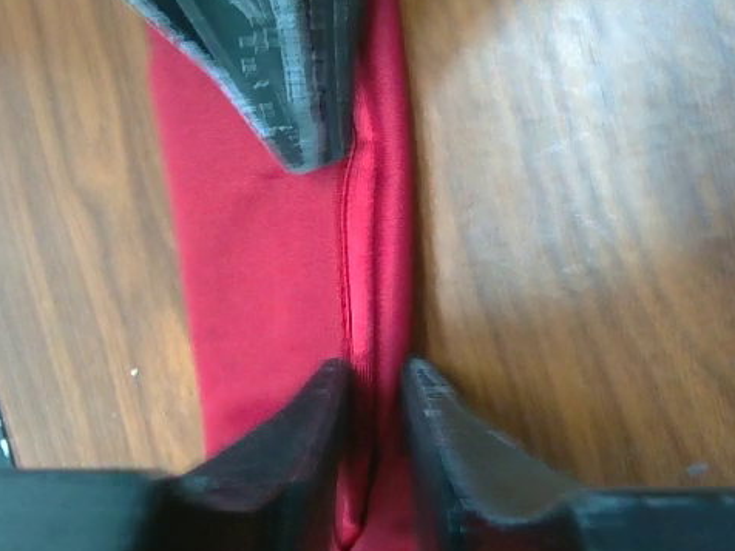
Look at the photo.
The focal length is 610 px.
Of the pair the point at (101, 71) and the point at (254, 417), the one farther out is the point at (101, 71).
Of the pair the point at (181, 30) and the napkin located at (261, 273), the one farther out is the napkin located at (261, 273).
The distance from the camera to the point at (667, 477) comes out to 11.7 centimeters.
